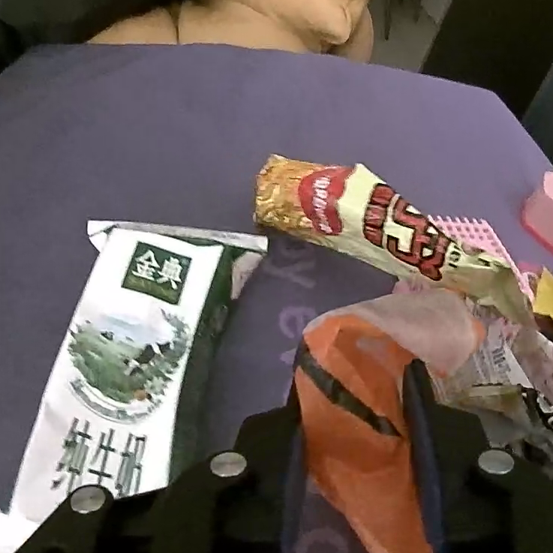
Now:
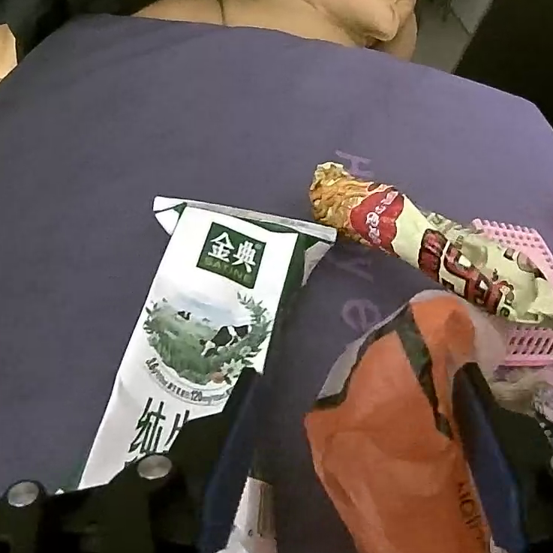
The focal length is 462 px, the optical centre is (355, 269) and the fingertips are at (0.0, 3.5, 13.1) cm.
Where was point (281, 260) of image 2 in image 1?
[205, 275]
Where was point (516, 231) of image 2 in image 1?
[463, 223]
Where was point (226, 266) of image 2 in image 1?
[151, 285]
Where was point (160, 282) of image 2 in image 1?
[85, 304]
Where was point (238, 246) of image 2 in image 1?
[164, 263]
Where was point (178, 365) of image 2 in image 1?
[103, 385]
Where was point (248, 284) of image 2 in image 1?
[173, 300]
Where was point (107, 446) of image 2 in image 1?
[35, 466]
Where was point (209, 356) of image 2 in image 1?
[133, 375]
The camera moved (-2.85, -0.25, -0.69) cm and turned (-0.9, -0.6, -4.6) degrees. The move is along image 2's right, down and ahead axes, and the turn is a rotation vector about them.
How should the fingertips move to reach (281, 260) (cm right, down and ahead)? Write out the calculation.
In image 1: (205, 275)
Lens distortion: small
Corrected for the turn = (205, 275) rotated by (0.9, 0.6, 4.6) degrees = (211, 256)
Parallax in x = 211 - 281 = -70 px
Pixels from centre = 211 - 355 = -144 px
Depth = (focal length * move right - pixels from centre * move ahead) / parallax = (462 * (-2.85) - (-144) * (-0.69)) / (-70) = (-1316.7 - 99.36) / (-70) = -1416.06 / (-70) = 20.2 cm
Right of the camera = (x - centre x) * depth / focal length = (281 - 355) * 20.2 / 462 = -3.2 cm
Down from the camera = (y - centre y) * depth / focal length = (260 - 269) * 20.2 / 462 = -0.4 cm
From the fingertips = (right, down, depth) - fingertips = (-3.2, -0.4, 20.2) - (0.0, 3.5, 13.1) = (-3.2, -3.9, 7.1) cm
Between the fingers? no
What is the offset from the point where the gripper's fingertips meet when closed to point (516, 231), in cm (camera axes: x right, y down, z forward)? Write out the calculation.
In image 1: (463, 223)
Lens distortion: too large to triangulate
Estimated depth ≈ 25.0 cm
Right of the camera ≈ 9.1 cm
Down from the camera ≈ -2.1 cm
From the fingertips = (right, down, depth) - fingertips = (9.1, -2.1, 25.0) - (0.0, 3.5, 13.1) = (9.1, -5.6, 11.9) cm
Between the fingers? no
